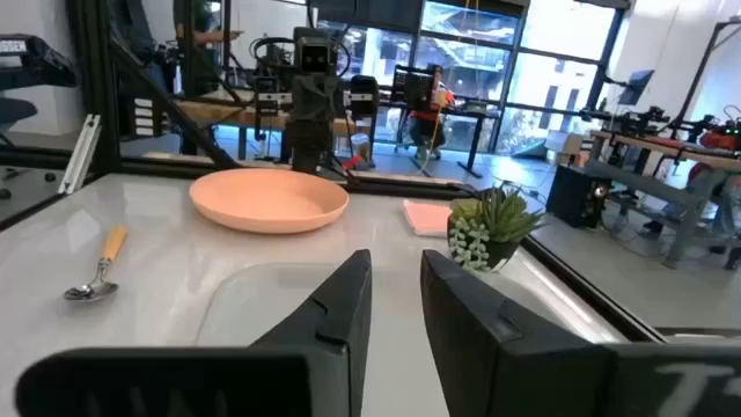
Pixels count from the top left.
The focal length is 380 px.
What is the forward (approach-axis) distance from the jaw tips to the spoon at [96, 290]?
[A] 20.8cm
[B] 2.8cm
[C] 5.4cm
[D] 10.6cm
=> [A] 20.8cm
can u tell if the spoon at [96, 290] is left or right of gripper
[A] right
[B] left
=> [B] left
